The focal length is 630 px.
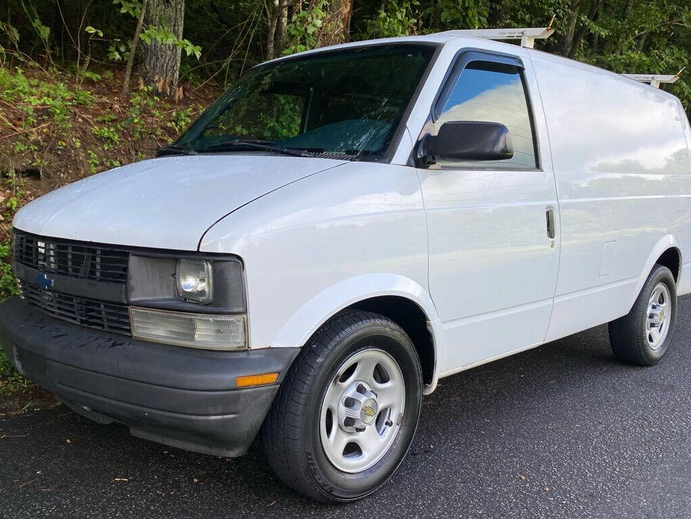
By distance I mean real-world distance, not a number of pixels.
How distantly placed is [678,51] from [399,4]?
22.7 feet

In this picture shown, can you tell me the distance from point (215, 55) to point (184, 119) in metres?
2.73

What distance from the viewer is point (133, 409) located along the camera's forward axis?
92.9 inches

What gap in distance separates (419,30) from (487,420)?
606 cm

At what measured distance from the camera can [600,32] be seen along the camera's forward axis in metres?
10.5

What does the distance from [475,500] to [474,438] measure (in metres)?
0.65

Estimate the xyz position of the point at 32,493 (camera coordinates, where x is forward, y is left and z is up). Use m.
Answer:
(2.71, 1.35, -1.01)

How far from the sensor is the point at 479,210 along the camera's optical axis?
3108 mm

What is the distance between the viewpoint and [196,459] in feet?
10.0

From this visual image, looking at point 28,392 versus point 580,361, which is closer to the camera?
point 28,392

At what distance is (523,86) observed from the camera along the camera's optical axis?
353cm

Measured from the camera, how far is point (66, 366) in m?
2.50

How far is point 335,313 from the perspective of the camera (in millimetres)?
2553

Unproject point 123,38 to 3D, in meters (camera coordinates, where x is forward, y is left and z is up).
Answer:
(8.40, 2.96, 2.94)

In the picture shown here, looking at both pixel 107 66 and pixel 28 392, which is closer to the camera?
pixel 28 392

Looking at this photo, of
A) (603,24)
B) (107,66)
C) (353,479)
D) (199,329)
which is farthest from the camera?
(603,24)

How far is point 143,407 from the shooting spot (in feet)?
7.66

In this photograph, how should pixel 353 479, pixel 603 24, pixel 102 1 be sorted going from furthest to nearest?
pixel 603 24, pixel 102 1, pixel 353 479

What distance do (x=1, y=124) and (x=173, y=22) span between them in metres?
2.25

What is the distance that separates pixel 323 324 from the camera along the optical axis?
2562 mm

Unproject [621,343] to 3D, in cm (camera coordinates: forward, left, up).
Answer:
(468, -209, -64)

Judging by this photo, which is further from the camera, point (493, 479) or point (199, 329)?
point (493, 479)

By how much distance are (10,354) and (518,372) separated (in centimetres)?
328
